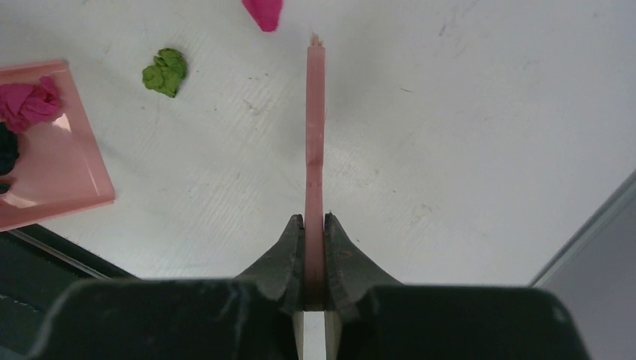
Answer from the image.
Prompt: Let me know the depth of pixel (298, 253). Give it in centimeters. Just the number.
Response: 9.7

Prompt: Pixel (298, 253) from pixel (247, 169), distance (centimeters)? Just the number.
Response: 26.1

Prompt: Could you work out the distance between pixel (226, 197) and pixel (37, 323) (centimeters)? Just the number.
Response: 27.2

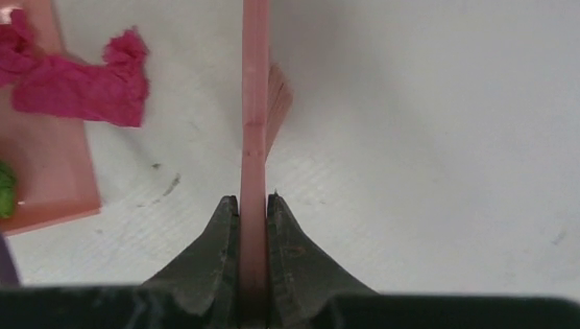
Prompt: Let me know the depth of pixel (42, 80). Give it in centimeters. Just the number.
Response: 25.9

Prompt: Pixel (42, 80) from pixel (361, 145), distance (centimeters)? Just the number.
Response: 20.2

Prompt: Could you work out the distance between pixel (387, 51) and pixel (25, 72) (centimeters)? Just the number.
Response: 22.1

